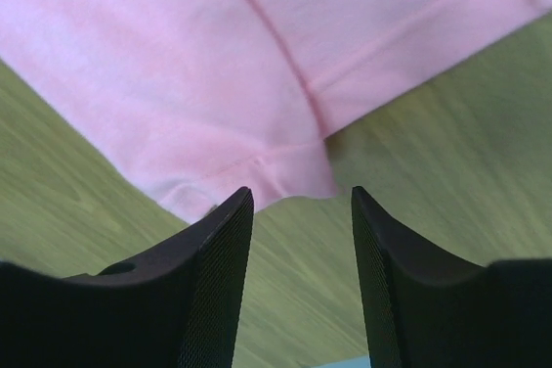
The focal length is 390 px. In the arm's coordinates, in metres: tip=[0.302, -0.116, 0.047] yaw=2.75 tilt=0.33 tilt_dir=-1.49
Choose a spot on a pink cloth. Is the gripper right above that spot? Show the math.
Pink cloth: pixel (205, 40)
Where the gripper would land: (312, 154)
Error right in the picture ≈ -0.042 m
Error up in the picture ≈ 0.050 m
Picture right, in the arm's axes = (cos(yaw), sin(yaw)) = (cos(2.75), sin(2.75)) = (-0.924, 0.382)
Picture up, in the arm's axes = (-sin(yaw), cos(yaw)) = (-0.382, -0.924)
Move = error right × picture right + error up × picture up = -0.042 × (-0.924, 0.382) + 0.050 × (-0.382, -0.924) = (0.020, -0.062) m
Target = tip + move = (0.302, -0.116) + (0.020, -0.062) = (0.322, -0.178) m
Distance to move = √(0.020² + (-0.062)²) = 0.065 m
Lined up (within 0.02 m)? 0.065 ≥ 0.02, so no
